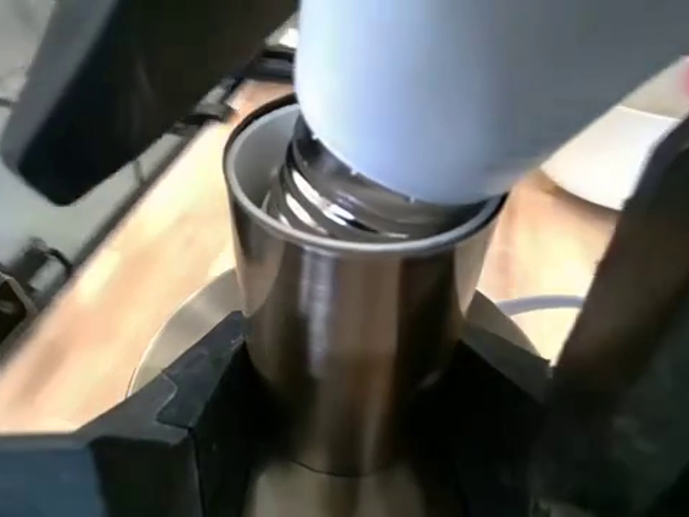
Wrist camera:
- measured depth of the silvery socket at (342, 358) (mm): 71
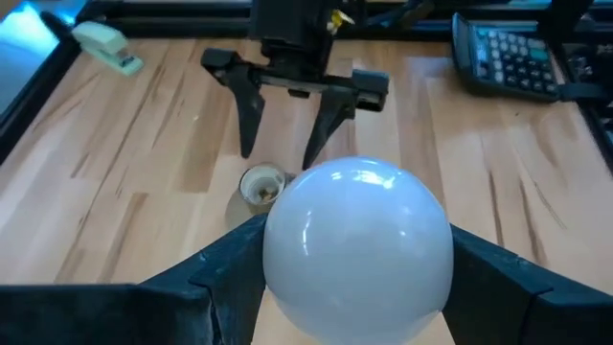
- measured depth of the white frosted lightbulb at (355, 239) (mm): 81
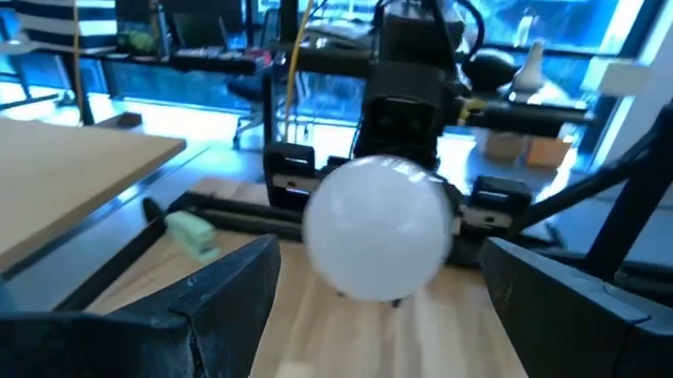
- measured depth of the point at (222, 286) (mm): 70
